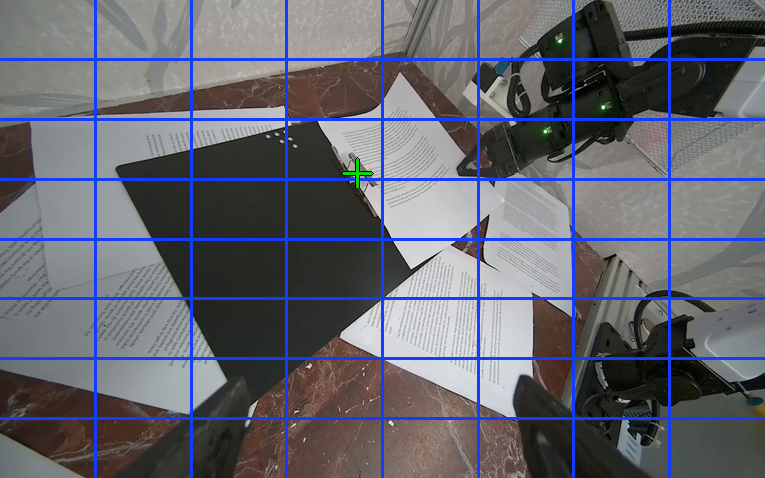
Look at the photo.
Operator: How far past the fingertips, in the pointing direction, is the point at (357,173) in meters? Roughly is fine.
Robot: 0.37
